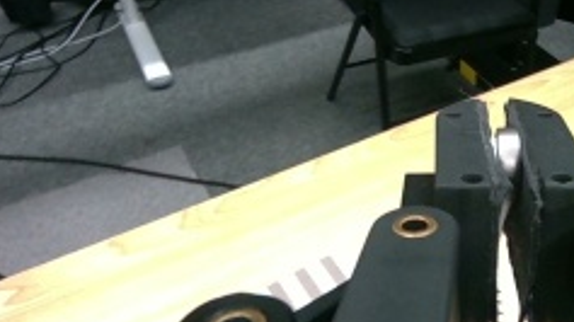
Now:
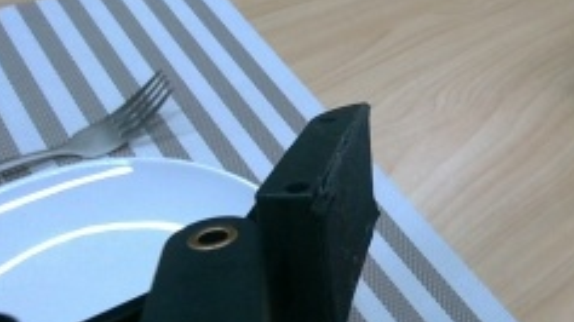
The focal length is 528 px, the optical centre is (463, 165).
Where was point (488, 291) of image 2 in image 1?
out of view
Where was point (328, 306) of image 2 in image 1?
on the gripper
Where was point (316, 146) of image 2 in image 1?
on the gripper
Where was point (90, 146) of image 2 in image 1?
out of view
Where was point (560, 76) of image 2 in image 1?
out of view
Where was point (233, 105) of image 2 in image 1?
out of view
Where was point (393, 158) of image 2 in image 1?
out of view
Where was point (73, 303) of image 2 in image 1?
out of view
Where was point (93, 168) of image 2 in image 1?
out of view
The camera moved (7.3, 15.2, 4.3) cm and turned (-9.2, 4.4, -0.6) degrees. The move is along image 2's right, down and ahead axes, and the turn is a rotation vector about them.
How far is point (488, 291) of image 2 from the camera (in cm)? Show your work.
Same point in image 1: out of view, so can't triangulate
Depth by eye ≈ 27.7 cm
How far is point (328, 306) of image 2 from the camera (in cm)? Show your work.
Same point in image 1: it moves with the camera, so can't triangulate
Depth by eye ≈ 8.2 cm
